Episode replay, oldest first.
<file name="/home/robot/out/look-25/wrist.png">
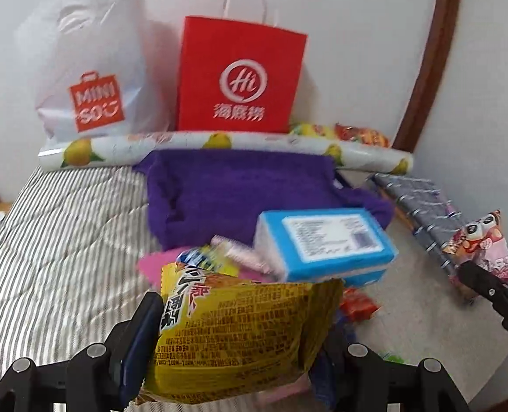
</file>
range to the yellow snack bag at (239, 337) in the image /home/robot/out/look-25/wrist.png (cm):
7.2
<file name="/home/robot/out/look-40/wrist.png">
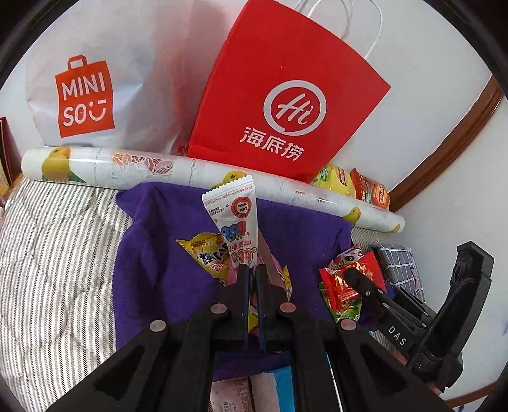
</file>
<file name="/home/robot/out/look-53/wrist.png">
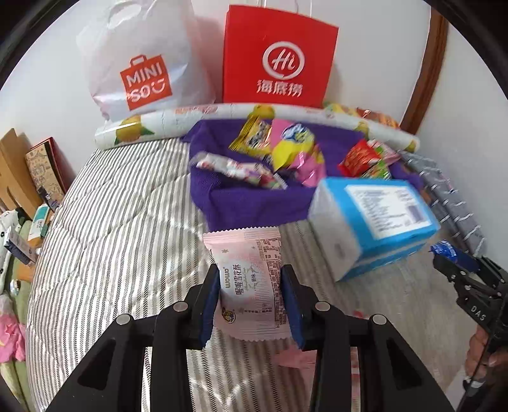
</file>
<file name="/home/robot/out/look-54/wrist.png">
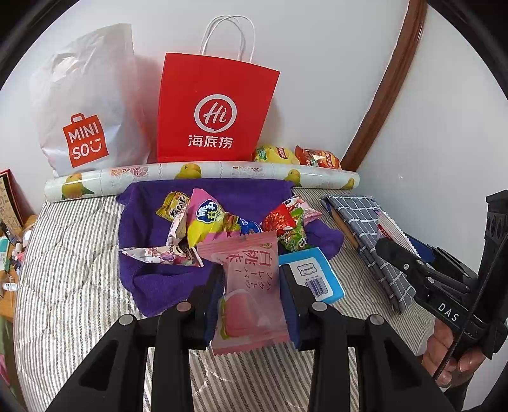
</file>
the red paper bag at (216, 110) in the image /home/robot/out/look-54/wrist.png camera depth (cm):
33.5
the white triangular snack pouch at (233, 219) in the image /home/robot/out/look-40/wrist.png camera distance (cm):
11.6
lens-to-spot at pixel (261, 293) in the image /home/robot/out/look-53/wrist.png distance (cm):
11.0
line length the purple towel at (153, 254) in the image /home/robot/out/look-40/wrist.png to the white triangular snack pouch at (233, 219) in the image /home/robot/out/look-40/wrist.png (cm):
11.0
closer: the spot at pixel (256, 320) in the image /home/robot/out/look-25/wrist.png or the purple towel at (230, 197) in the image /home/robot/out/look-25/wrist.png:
spot at pixel (256, 320) in the image /home/robot/out/look-25/wrist.png
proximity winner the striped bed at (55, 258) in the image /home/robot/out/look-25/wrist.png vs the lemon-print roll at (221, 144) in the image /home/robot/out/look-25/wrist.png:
striped bed
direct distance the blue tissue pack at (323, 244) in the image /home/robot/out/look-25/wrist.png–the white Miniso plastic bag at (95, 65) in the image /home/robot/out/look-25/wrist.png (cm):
42.4
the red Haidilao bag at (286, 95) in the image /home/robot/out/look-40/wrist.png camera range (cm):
20.0
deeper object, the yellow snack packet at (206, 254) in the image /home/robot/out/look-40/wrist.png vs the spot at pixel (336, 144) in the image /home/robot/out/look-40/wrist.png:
spot at pixel (336, 144) in the image /home/robot/out/look-40/wrist.png
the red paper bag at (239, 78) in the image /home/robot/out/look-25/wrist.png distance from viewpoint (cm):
46.0
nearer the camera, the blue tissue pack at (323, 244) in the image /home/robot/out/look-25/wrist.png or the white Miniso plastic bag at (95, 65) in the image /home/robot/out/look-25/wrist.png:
blue tissue pack
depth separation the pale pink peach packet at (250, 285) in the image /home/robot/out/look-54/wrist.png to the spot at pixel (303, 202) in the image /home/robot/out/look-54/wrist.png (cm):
24.2
